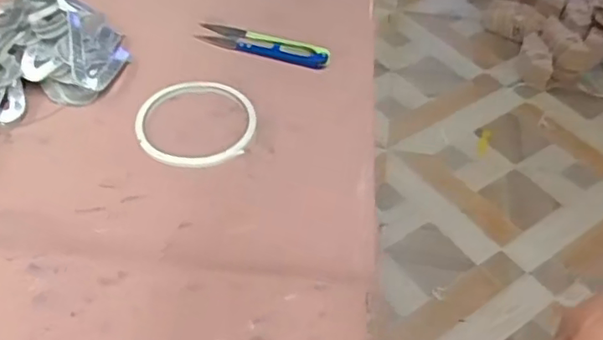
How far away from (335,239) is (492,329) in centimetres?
87.1

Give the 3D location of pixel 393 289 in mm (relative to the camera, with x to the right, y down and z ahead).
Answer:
(181, 237, 1178)

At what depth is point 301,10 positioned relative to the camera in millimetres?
556

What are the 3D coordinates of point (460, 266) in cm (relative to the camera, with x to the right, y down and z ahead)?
(32.9, 20.1, 124.0)

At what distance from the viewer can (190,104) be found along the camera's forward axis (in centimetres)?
46.6

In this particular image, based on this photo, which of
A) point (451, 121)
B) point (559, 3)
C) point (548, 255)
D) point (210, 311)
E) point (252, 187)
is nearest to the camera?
point (210, 311)

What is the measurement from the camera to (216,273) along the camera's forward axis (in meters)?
0.340

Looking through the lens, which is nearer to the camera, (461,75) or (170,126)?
(170,126)

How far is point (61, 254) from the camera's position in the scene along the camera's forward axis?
33.7cm

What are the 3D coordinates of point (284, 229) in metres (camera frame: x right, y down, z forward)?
(-0.012, 0.040, 0.396)

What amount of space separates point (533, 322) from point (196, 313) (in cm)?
100.5

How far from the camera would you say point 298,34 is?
1.758 feet

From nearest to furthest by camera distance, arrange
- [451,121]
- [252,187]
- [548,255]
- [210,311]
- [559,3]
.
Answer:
[210,311], [252,187], [548,255], [451,121], [559,3]

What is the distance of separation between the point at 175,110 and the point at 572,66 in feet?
4.821

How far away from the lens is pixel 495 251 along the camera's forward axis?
1272 millimetres

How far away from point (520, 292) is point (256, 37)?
0.911 metres

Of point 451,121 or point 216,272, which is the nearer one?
point 216,272

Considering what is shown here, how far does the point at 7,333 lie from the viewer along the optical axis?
0.987 ft

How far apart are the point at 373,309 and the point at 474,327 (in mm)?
893

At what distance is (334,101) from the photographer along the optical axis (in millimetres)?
482

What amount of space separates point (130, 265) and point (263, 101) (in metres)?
0.190

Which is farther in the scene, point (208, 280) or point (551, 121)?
point (551, 121)

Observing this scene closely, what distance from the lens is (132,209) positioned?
39.8 centimetres
